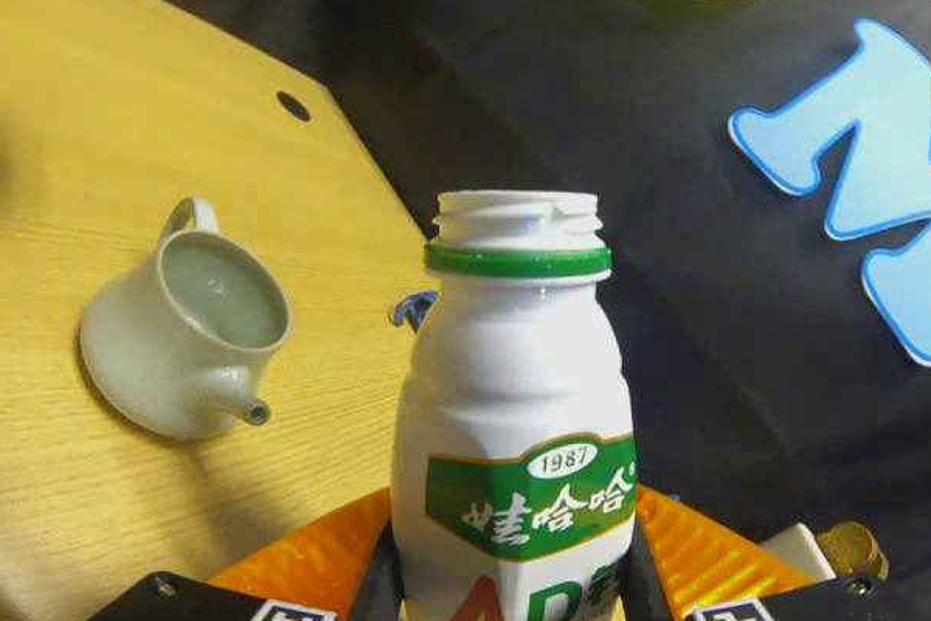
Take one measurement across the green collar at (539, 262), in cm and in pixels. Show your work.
Physical span ≈ 3.4 cm
Edges: (425, 260), (610, 264)
Span in the image = √((610 - 425)² + (264 - 260)²) = 185 px
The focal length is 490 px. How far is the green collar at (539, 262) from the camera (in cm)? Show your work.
Distance from the camera = focal length × physical span / span in the image = 490 × 3.4 / 185 = 9.0 cm
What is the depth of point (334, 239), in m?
0.46
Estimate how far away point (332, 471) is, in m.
0.25
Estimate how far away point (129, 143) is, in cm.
29.1
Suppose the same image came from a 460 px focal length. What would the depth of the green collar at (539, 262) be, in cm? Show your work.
Distance from the camera = focal length × physical span / span in the image = 460 × 3.4 / 185 = 8.5 cm
